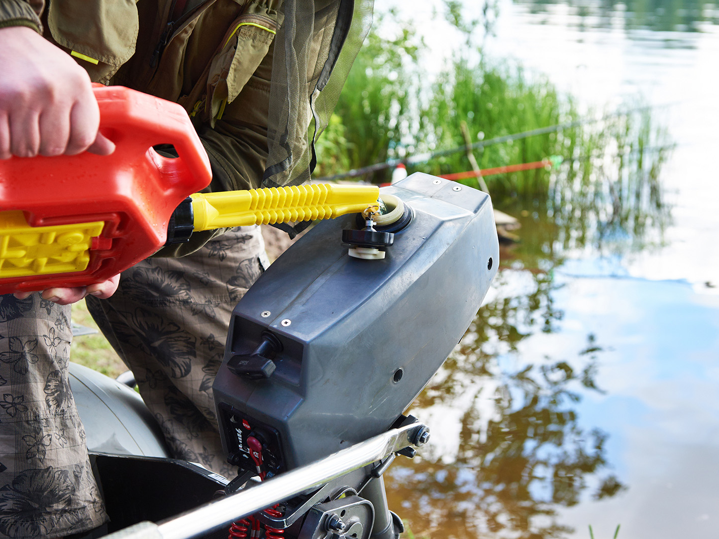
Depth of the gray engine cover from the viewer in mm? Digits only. 1059
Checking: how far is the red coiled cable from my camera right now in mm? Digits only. 1080
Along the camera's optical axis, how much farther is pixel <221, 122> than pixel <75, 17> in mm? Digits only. 208
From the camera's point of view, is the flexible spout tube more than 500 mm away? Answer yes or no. Yes.
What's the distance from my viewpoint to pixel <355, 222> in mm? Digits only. 1130
